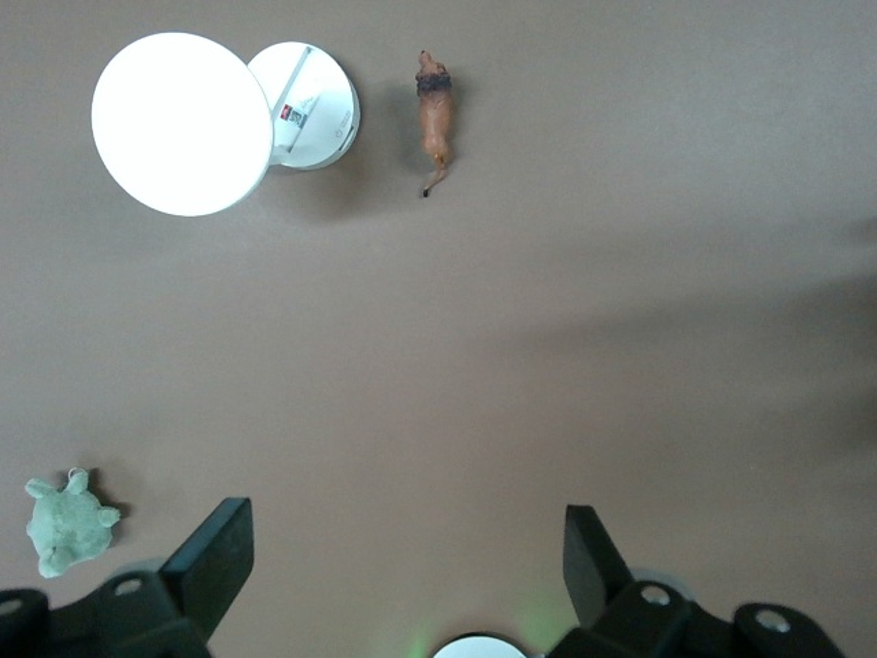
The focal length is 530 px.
The green plush turtle is the target; the vertical direction the white desk lamp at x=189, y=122 needs to travel in the image is down.
toward the white desk lamp, the camera-relative depth direction for the green plush turtle: closer
